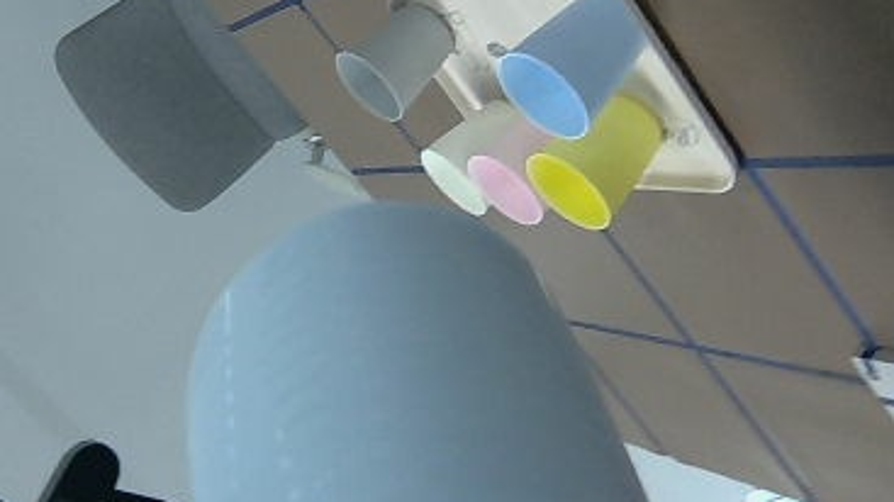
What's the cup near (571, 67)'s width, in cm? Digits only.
6.4

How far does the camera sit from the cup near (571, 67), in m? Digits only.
0.743

